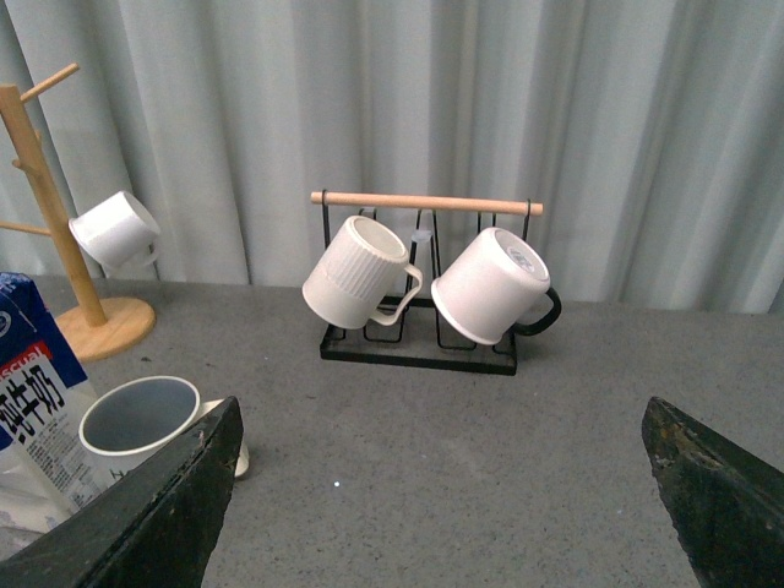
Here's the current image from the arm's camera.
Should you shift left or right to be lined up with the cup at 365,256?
Left
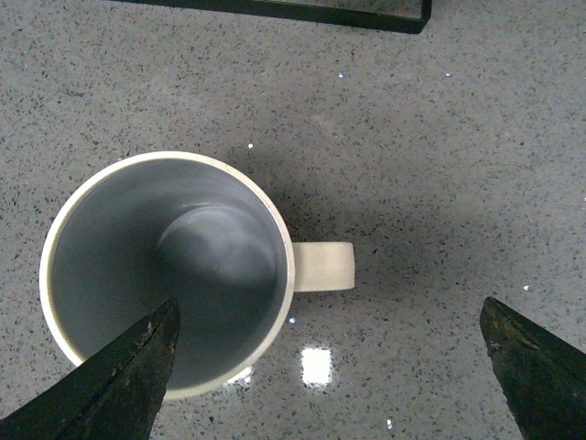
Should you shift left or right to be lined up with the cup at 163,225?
Left
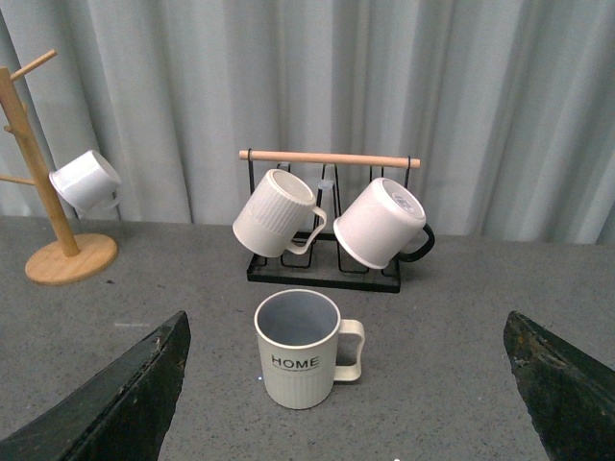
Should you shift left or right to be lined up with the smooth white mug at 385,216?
Right
